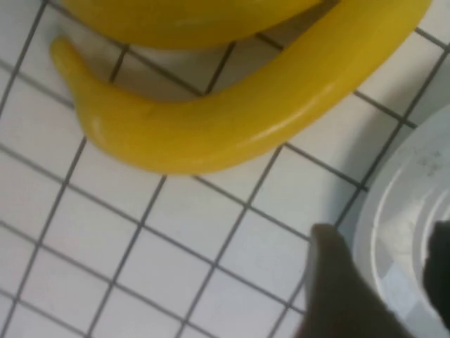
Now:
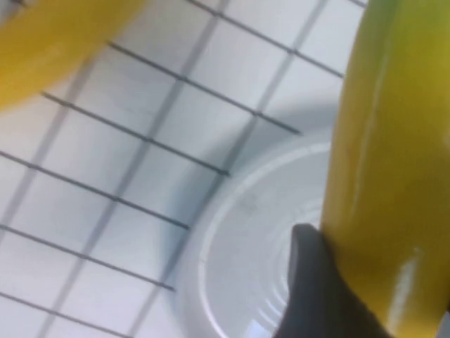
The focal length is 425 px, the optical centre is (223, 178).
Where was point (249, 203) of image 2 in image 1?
[436, 165]
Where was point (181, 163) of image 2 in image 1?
[363, 113]
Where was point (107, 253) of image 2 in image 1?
[271, 203]
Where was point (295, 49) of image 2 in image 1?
out of view
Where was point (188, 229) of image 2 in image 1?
[360, 186]
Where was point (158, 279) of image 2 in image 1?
hidden
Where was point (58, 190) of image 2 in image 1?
hidden
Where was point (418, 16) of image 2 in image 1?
out of view
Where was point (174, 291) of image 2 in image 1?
hidden
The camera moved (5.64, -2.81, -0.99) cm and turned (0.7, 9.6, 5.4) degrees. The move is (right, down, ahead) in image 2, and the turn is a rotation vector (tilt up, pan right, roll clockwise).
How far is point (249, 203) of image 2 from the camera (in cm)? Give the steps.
In image 1: (436, 165)
Lens distortion: small
Corrected for the turn = (436, 165) rotated by (-0.7, -9.6, -5.4) degrees = (351, 155)
Disparity in x = 351 - 249 = 102 px
Pixels from centre = 351 - 223 = 128 px
Depth = (focal length × move right - pixels from centre × move ahead) / disparity = (425 × 5.64 - 128 × (-0.99)) / 102 = (2397 - (-126.72)) / 102 = 2523.72 / 102 = 24.7 cm
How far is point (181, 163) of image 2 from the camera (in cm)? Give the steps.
In image 1: (363, 113)
Lens distortion: small
Corrected for the turn = (363, 113) rotated by (-0.7, -9.6, -5.4) degrees = (281, 112)
Disparity in x = 281 - 181 = 100 px
Pixels from centre = 281 - 223 = 58 px
Depth = (focal length × move right - pixels from centre × move ahead) / disparity = (425 × 5.64 - 58 × (-0.99)) / 100 = (2397 - (-57.42)) / 100 = 2454.42 / 100 = 24.5 cm
